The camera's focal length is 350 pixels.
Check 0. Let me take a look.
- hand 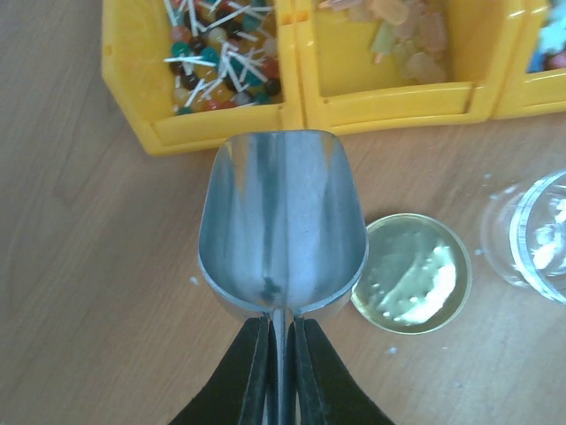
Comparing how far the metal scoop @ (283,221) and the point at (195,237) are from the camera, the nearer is the metal scoop @ (283,221).
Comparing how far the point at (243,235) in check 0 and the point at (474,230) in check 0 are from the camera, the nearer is the point at (243,235) in check 0.
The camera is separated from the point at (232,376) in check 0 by 0.06 m.
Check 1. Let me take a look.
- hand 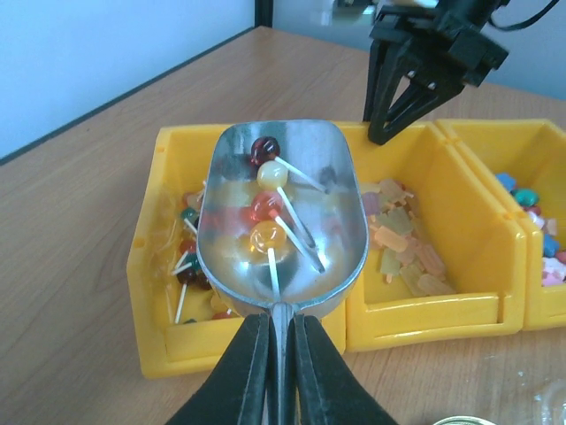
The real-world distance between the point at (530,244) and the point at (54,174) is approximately 0.42 m.
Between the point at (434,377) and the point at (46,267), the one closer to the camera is the point at (434,377).
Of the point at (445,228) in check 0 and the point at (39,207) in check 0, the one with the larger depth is the point at (39,207) in check 0.
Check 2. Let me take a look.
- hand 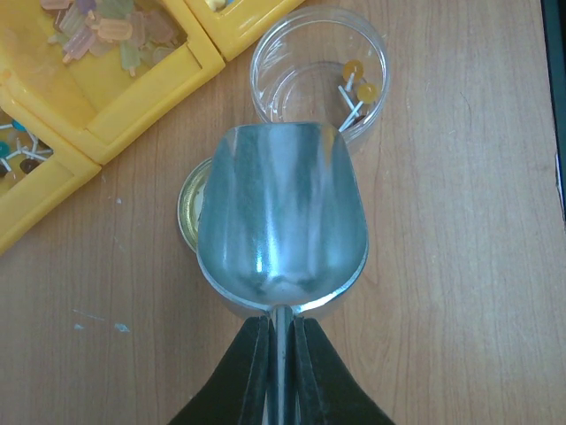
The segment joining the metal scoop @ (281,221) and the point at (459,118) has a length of 0.19 m.
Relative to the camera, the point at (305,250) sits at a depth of 0.12 m.
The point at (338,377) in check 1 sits 0.06 m from the camera.
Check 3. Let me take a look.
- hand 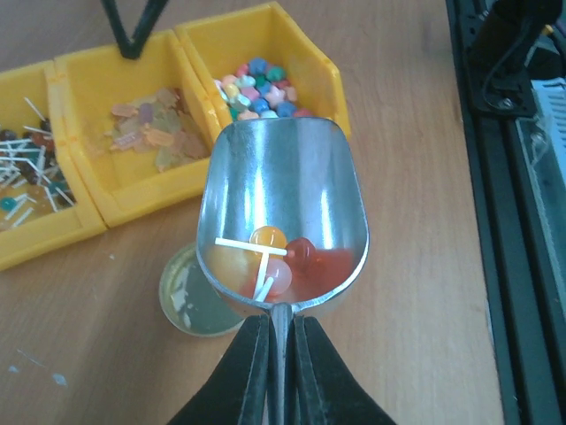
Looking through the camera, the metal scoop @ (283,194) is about 0.15 m away.
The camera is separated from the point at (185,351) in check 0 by 0.27 m.
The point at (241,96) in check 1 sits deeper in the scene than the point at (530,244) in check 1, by 0.27 m.
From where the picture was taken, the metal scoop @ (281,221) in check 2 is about 0.12 m away.
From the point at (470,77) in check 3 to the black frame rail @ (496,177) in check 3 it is 0.14 m.
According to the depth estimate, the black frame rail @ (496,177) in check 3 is 0.35 m from the camera.
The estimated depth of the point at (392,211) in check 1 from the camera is 0.32 m.
